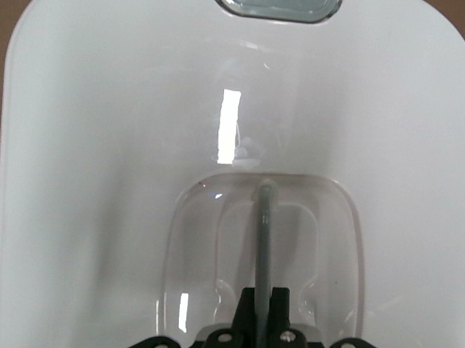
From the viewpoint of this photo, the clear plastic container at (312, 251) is 19.8 centimeters away.
